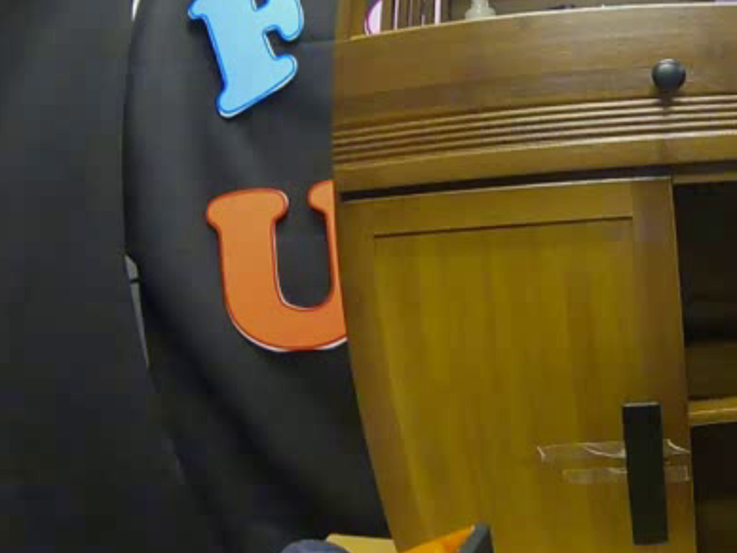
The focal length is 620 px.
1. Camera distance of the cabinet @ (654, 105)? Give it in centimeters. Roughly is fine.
Relative to the camera, the cabinet @ (654, 105) sits at a depth of 40 centimeters.
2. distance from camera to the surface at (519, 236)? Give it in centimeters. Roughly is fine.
The range from the camera to the surface at (519, 236) is 44 centimeters.
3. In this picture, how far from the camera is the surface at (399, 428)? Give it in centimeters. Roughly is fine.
The distance from the camera to the surface at (399, 428) is 50 centimeters.
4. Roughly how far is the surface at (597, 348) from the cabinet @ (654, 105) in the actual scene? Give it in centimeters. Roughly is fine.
Measured point to point, the surface at (597, 348) and the cabinet @ (654, 105) are 22 centimeters apart.
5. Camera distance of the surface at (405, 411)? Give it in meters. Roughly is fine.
The z-distance from the camera to the surface at (405, 411) is 0.49 meters.
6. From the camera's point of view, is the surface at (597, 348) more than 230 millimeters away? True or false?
true
